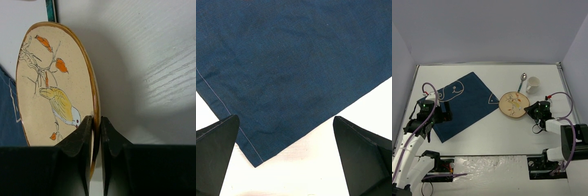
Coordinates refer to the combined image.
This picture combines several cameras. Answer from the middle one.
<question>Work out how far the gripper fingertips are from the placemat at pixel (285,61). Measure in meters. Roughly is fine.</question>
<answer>It's 0.15 meters.</answer>
